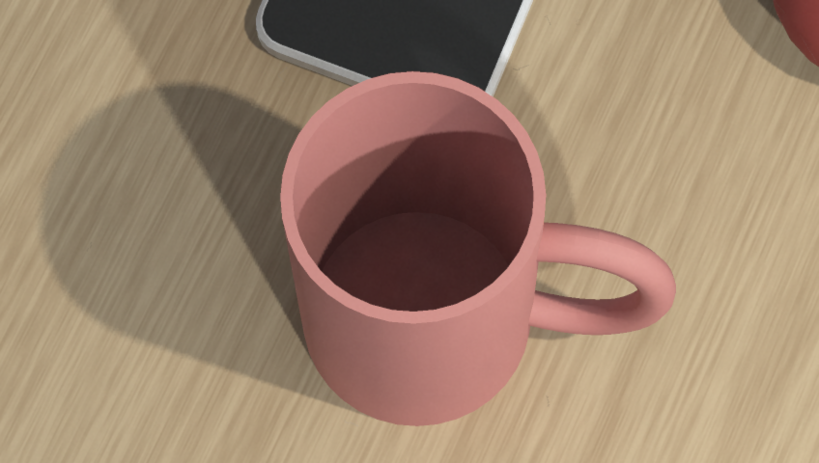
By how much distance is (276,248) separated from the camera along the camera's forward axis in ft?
2.440

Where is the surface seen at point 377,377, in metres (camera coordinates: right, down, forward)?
(-0.009, 0.039, 0.681)

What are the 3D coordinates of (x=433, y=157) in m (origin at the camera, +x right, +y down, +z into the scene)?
(0.006, -0.020, 0.695)

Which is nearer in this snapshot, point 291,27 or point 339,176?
point 339,176

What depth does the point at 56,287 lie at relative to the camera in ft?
2.431

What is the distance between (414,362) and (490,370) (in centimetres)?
4.2

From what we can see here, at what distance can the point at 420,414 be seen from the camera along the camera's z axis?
0.714 metres

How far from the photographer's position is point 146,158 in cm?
75.2

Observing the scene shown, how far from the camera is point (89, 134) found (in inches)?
29.72

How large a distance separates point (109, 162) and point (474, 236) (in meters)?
0.109

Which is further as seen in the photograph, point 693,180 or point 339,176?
point 693,180

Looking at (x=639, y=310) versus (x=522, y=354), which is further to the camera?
(x=522, y=354)

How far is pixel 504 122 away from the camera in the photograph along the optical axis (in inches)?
25.15

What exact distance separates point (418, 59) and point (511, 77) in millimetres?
29

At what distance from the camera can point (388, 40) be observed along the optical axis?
0.754 m

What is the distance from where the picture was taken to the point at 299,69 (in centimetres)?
76.0

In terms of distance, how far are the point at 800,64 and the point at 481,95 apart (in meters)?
0.154
